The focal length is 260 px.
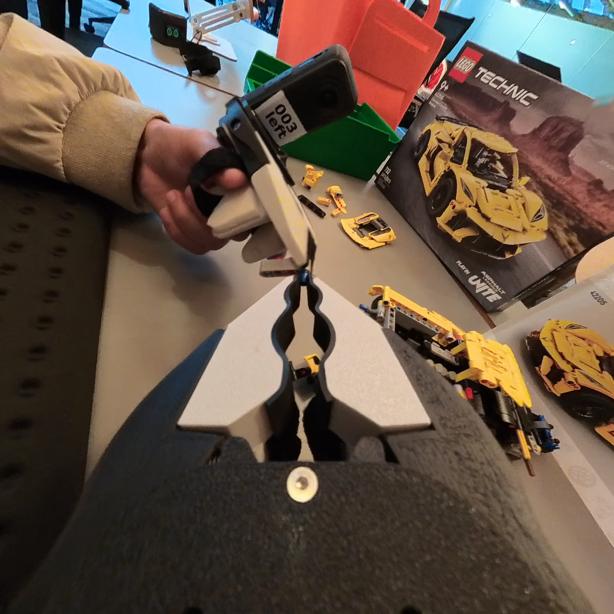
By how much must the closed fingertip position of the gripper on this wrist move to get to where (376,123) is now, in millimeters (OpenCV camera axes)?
(164, -415, 450)

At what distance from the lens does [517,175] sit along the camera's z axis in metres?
0.386

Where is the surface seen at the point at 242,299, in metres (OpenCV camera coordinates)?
(-0.065, -0.008, 0.259)

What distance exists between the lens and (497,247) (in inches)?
16.31

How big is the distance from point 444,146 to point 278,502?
0.595 m

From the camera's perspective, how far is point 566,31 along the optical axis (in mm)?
2998

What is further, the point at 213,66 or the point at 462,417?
the point at 213,66

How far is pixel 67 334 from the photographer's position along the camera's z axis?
164 millimetres

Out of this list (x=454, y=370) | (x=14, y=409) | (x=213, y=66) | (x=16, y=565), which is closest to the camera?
(x=16, y=565)

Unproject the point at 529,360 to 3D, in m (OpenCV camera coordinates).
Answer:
(0.274, 0.066, 0.318)

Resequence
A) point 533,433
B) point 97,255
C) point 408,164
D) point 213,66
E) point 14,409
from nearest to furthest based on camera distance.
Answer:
point 14,409 < point 97,255 < point 533,433 < point 408,164 < point 213,66

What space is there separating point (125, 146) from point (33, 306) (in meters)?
0.138

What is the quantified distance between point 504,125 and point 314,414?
1.664ft

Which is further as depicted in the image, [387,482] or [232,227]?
[232,227]

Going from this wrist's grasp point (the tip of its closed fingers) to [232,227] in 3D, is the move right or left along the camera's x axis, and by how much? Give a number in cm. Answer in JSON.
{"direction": "left", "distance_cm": 4.8}

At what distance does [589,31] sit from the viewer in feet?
9.342

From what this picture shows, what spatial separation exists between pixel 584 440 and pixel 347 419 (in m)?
0.373

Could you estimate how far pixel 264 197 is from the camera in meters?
0.152

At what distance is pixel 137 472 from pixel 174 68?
31.12 inches

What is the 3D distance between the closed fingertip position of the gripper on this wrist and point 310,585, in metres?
0.127

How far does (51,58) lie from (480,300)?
572mm

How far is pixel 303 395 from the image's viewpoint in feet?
0.725

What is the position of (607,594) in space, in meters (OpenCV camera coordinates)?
(0.253, 0.242, 0.217)

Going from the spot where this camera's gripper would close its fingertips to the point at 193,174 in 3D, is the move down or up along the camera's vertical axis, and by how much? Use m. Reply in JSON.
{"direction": "up", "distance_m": 0.072}

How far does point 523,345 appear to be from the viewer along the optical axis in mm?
323

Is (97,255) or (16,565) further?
(97,255)

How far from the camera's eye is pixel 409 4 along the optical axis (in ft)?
6.905
